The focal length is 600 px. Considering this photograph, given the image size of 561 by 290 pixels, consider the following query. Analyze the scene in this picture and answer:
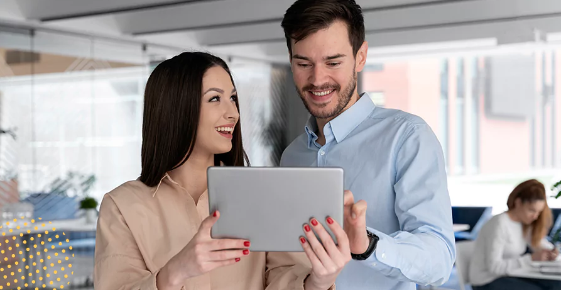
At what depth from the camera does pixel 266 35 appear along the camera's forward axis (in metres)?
7.15

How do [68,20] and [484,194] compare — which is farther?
[484,194]

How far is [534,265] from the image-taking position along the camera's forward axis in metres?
4.97

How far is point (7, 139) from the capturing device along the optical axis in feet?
19.6

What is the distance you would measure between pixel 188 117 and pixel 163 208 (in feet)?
0.88

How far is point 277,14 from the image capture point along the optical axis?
5891 mm

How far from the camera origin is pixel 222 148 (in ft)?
5.79

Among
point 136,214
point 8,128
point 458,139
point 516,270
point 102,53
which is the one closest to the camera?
point 136,214

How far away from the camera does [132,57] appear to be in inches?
295

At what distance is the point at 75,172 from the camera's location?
6718mm

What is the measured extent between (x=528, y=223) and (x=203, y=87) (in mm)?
4146

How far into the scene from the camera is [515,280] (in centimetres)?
485

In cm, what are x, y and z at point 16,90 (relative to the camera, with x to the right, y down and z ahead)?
(-266, -54, 607)

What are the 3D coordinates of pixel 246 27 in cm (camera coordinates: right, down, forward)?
(-39, -135, 693)

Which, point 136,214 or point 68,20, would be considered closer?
point 136,214

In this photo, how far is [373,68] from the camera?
9243mm

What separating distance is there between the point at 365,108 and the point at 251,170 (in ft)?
2.61

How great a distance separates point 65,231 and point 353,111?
5223 millimetres

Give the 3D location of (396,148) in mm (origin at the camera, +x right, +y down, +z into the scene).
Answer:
(366, 12, 1902)

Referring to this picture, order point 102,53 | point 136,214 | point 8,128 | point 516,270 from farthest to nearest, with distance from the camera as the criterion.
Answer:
point 102,53
point 8,128
point 516,270
point 136,214

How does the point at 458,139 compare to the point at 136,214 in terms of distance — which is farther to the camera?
the point at 458,139

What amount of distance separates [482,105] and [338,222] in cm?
708

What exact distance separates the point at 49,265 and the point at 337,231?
565 centimetres
